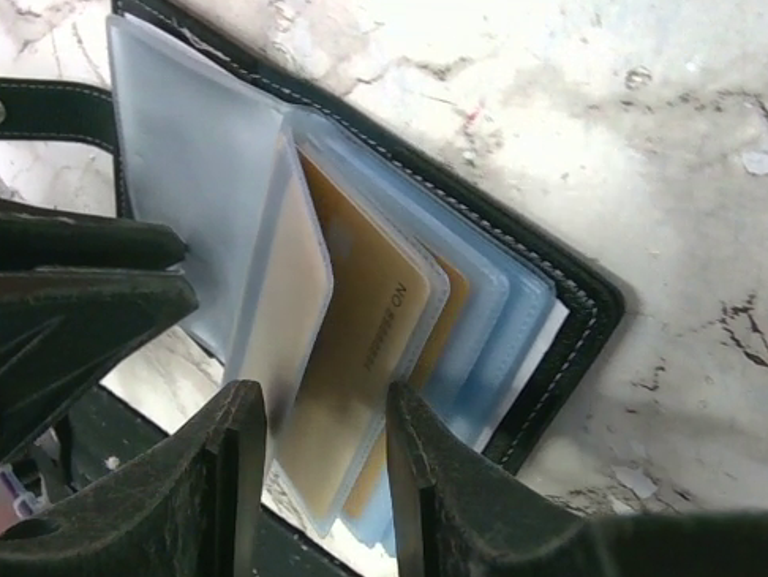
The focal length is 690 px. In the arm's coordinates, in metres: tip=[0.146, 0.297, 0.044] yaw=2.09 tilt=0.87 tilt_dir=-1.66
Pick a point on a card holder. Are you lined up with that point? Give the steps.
Card holder: pixel (215, 128)
Going straight down, the gripper lands at: (353, 381)
Offset right in the image: about -0.056 m
Offset up in the image: about 0.049 m
Image right, in the arm's axes = (cos(yaw), sin(yaw)) = (cos(2.09), sin(2.09)) = (-0.496, 0.868)
Image up, in the arm's axes = (-sin(yaw), cos(yaw)) = (-0.868, -0.496)
Move = offset right * image right + offset up * image up = -0.056 * (-0.496, 0.868) + 0.049 * (-0.868, -0.496) = (-0.015, -0.073) m
New position = tip + move = (0.146, 0.297) + (-0.015, -0.073) = (0.131, 0.224) m
Length of the move = sqrt((-0.015)^2 + (-0.073)^2) = 0.075 m
Lined up (within 0.02 m)? 0.075 >= 0.02, so no
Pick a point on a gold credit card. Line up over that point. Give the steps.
Gold credit card: pixel (383, 286)
Going straight down, the gripper lands at: (353, 381)
Offset right in the image: about 0.009 m
Offset up in the image: about 0.025 m
Image right, in the arm's axes = (cos(yaw), sin(yaw)) = (cos(2.09), sin(2.09)) = (-0.496, 0.868)
Image up, in the arm's axes = (-sin(yaw), cos(yaw)) = (-0.868, -0.496)
Move = offset right * image right + offset up * image up = 0.009 * (-0.496, 0.868) + 0.025 * (-0.868, -0.496) = (-0.026, -0.005) m
New position = tip + move = (0.146, 0.297) + (-0.026, -0.005) = (0.120, 0.292) m
Length of the move = sqrt((-0.026)^2 + (-0.005)^2) = 0.026 m
Lined up already (within 0.02 m)? 0.026 >= 0.02, so no
